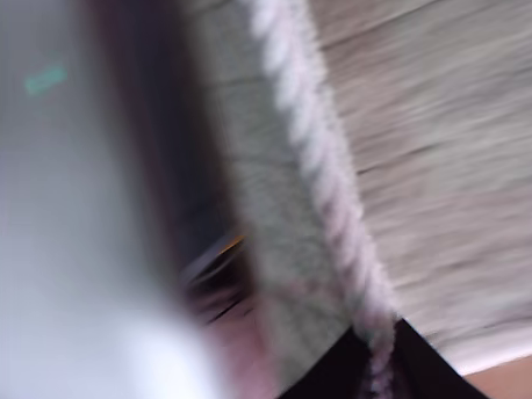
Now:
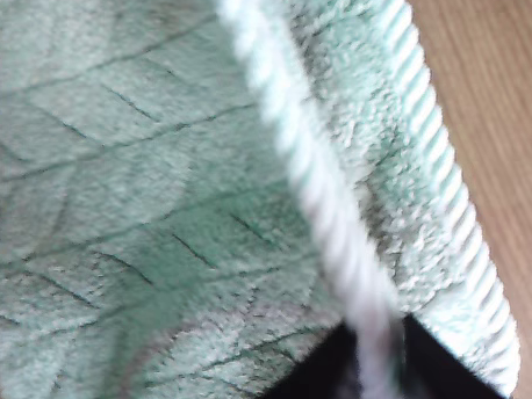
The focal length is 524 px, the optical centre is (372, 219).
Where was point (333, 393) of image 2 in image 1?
on the gripper
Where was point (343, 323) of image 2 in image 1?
on the gripper
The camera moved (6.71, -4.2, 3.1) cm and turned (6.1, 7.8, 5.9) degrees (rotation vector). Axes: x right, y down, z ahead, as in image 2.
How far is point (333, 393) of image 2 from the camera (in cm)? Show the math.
Match in image 1: it moves with the camera, so can't triangulate
Estimated depth ≈ 9.2 cm
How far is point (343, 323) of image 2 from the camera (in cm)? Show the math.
Match in image 1: it moves with the camera, so can't triangulate
Estimated depth ≈ 12.3 cm
